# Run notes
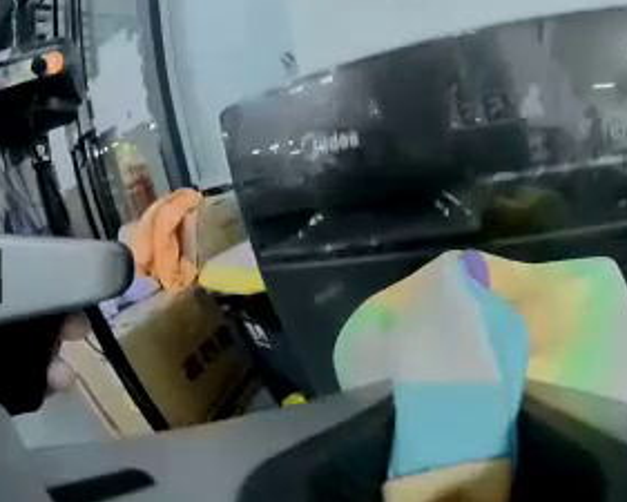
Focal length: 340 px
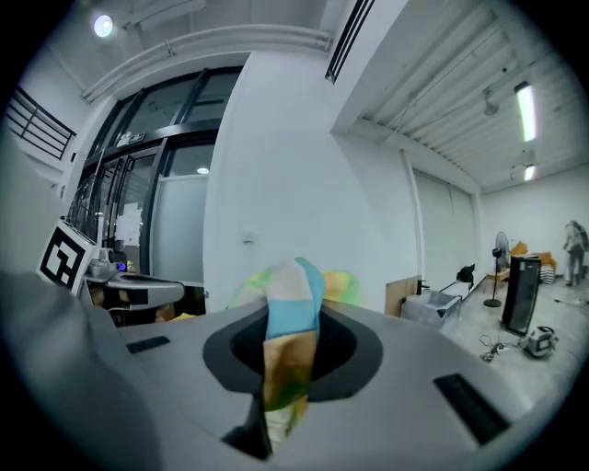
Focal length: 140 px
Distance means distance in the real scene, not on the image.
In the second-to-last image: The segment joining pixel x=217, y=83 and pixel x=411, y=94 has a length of 160 centimeters.
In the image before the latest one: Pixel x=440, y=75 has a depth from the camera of 18 centimeters.
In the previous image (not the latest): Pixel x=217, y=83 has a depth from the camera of 155 centimeters.
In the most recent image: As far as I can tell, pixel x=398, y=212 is 142 centimeters from the camera.
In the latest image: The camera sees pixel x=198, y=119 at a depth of 128 centimeters.
